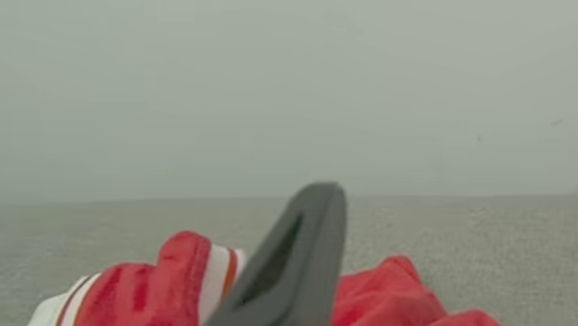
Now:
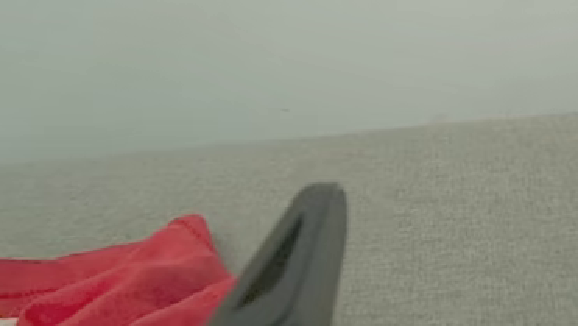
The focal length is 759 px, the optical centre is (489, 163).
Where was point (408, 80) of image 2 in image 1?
[561, 149]
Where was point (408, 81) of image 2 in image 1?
[561, 150]
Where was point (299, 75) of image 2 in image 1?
[462, 137]
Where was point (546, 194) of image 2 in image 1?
out of view
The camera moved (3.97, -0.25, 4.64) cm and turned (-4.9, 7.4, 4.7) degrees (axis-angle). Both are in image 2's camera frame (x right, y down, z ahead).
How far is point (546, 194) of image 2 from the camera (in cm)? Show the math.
Match in image 1: out of view, so can't triangulate
Estimated depth ≈ 35.9 cm
